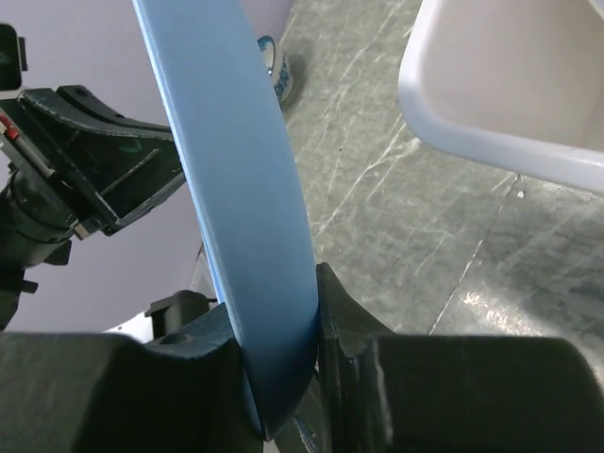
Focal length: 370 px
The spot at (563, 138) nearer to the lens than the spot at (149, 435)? no
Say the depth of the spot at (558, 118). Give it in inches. 8.4
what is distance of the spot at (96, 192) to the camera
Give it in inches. 9.4
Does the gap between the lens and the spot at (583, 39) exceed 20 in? no
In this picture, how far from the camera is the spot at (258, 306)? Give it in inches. 3.1
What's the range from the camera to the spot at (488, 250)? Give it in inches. 11.7
